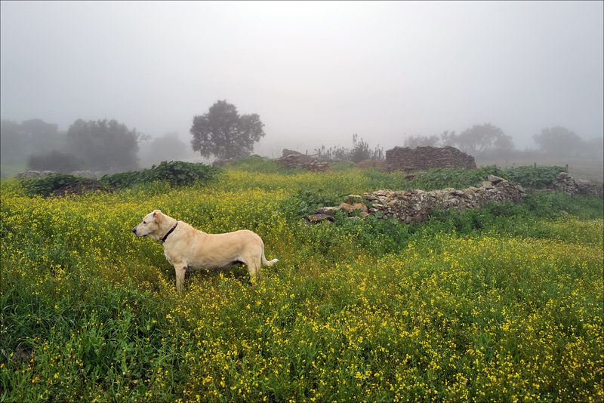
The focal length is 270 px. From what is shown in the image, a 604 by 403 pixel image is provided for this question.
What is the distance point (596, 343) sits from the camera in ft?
10.4

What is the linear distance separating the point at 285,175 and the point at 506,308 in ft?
55.4

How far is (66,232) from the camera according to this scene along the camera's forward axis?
5.62 metres

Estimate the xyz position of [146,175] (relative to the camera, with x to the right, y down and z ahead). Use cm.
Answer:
(-756, -126, 1303)

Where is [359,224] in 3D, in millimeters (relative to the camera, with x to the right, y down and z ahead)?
(1504, 600, 6996)

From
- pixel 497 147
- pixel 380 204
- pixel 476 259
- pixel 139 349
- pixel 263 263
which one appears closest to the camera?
pixel 139 349

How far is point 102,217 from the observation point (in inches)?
262

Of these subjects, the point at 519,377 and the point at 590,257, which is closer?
the point at 519,377

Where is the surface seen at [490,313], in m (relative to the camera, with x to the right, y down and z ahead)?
(2.60, 1.55, 3.71)

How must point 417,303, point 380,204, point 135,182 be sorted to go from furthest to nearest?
point 135,182 → point 380,204 → point 417,303

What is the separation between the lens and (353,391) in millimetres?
2510

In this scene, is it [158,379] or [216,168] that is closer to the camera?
[158,379]

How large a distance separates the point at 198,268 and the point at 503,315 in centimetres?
443

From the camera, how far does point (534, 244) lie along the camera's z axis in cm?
682

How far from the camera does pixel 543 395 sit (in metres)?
2.59

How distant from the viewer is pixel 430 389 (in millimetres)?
2484

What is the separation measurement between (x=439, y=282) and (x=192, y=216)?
229 inches

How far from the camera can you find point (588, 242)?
7891 mm

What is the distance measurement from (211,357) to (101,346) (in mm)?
1173

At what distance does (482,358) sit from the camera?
9.31ft

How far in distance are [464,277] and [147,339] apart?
16.2 ft

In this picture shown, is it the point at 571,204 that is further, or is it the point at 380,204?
the point at 571,204

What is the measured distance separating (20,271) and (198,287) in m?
2.65
